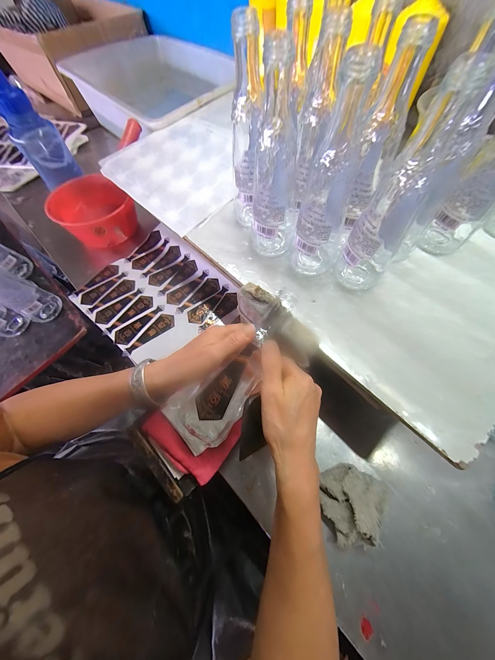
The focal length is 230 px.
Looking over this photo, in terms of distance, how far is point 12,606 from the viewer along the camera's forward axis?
0.16m

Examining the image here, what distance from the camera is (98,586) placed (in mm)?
191

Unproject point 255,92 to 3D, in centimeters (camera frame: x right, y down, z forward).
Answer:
(1.0, -26.4, 24.8)

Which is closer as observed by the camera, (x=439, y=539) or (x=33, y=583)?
(x=33, y=583)

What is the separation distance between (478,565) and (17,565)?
18.96 inches

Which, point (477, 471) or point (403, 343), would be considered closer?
point (403, 343)

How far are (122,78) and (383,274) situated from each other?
100.3cm

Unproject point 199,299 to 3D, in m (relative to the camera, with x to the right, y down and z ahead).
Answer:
(-0.097, -0.064, 0.469)

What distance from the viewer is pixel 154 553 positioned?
0.813 ft

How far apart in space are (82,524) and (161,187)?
50.7 centimetres

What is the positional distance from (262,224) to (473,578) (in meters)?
0.52

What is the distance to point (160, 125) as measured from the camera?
21.17 inches

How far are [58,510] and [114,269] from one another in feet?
1.44

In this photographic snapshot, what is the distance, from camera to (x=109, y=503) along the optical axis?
0.25 m

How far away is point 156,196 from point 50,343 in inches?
15.16

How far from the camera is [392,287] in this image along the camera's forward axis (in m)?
0.32

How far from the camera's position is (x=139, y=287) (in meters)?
0.49

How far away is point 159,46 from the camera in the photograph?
0.76 meters

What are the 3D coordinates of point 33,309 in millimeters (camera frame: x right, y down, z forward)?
(-433, -44, 476)

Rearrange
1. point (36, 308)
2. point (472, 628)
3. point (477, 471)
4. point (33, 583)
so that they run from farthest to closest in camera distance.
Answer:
point (36, 308)
point (477, 471)
point (472, 628)
point (33, 583)

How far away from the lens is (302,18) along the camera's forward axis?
9.32 inches

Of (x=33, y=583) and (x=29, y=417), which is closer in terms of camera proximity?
(x=33, y=583)

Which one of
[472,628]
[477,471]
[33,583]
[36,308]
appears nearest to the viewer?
[33,583]
